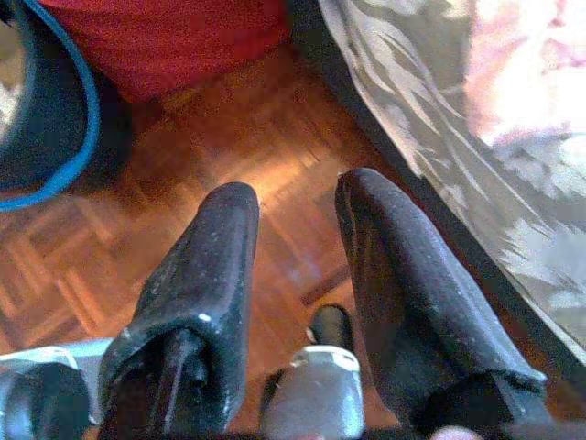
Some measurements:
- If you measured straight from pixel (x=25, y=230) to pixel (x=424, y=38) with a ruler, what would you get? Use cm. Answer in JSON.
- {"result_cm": 80.6}
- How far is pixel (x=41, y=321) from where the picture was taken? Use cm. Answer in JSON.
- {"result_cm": 72.3}
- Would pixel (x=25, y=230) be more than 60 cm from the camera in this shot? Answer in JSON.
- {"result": true}
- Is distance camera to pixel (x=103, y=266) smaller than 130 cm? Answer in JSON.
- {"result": true}
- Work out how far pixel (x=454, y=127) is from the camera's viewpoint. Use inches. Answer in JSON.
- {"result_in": 13.5}
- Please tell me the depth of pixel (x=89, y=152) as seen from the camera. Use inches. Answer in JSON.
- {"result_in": 21.8}
